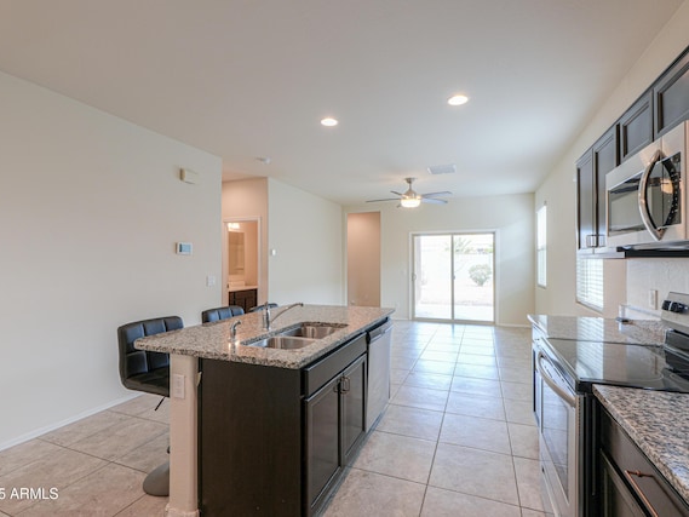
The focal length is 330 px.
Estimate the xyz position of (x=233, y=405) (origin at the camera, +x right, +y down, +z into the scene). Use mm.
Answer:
(-556, 739, 1709)

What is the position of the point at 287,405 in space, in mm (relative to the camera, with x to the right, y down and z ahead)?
(-268, 703, 1612)

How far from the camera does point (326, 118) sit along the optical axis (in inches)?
125

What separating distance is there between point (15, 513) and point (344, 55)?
3295 millimetres

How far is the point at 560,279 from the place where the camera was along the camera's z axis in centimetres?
432

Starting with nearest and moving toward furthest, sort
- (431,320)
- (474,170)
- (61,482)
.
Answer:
(61,482)
(474,170)
(431,320)

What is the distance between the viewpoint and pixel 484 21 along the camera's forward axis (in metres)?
1.86

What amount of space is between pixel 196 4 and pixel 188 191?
249 cm

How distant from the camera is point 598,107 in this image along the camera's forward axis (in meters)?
2.81

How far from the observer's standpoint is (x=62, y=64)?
243 centimetres

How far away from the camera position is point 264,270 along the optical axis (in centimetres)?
528

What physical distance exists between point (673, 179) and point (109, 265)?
3965mm

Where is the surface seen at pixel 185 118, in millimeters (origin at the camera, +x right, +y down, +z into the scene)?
(-1490, -1327, 3228)

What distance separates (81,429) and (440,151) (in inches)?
175

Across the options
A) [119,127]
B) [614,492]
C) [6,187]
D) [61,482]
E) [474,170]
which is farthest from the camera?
[474,170]

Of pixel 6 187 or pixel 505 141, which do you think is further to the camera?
pixel 505 141

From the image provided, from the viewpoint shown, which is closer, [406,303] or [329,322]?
[329,322]

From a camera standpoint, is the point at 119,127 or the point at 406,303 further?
the point at 406,303

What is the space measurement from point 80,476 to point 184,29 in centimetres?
284

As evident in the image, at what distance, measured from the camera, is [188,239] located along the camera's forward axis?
400 centimetres

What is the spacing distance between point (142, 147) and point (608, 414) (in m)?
4.16

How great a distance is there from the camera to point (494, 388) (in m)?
3.48

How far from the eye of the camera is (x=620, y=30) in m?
1.90
